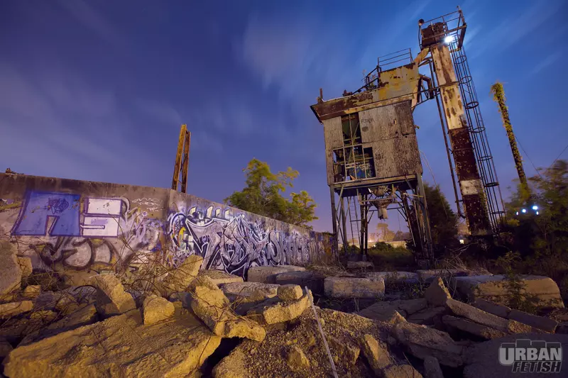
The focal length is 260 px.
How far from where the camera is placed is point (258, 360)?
2.21 m

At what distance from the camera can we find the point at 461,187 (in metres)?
14.6

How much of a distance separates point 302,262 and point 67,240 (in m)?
11.1

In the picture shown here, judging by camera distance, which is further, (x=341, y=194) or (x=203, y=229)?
(x=341, y=194)

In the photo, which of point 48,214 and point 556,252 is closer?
point 48,214

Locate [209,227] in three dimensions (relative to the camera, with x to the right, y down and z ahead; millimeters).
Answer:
(-2390, 1223, 8242)

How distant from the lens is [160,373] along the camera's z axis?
185 cm

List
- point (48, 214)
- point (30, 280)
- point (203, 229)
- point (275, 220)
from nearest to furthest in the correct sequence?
point (30, 280)
point (48, 214)
point (203, 229)
point (275, 220)

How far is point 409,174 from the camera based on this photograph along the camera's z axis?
43.8ft

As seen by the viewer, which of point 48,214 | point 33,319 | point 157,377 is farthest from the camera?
point 48,214

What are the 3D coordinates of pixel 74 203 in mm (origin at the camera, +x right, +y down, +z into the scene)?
(-5116, 365, 6320)

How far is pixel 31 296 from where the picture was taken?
371 cm

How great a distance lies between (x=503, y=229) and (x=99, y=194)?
1738 cm

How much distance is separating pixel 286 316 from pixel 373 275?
408 centimetres

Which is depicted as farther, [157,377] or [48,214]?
[48,214]

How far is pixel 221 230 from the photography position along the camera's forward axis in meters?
8.67

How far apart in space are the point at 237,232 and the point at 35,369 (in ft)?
24.3

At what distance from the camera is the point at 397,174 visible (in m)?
13.5

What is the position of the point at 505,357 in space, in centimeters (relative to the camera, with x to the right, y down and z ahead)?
(203, 154, 236)

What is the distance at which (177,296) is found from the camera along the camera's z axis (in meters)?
2.98

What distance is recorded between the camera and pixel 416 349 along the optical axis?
2578 millimetres

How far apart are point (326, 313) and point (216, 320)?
128cm

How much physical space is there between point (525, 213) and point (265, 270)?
11.1m
